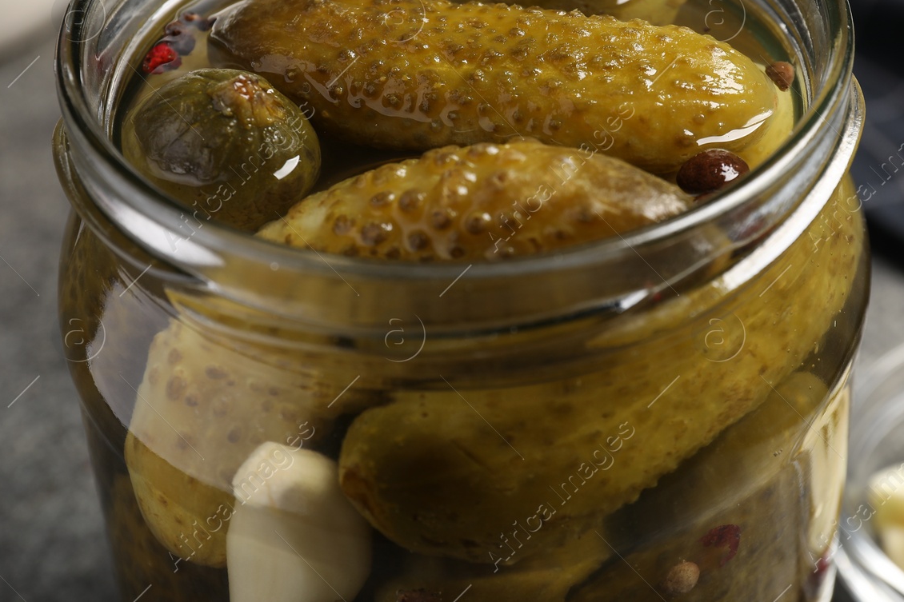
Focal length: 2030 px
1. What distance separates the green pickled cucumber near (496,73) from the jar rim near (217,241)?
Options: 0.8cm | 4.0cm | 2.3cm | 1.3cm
4.0cm
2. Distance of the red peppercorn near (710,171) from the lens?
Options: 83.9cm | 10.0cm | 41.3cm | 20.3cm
20.3cm
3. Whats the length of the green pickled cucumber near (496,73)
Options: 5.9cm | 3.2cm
5.9cm
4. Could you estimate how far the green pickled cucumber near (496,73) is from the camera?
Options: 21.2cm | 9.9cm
21.2cm
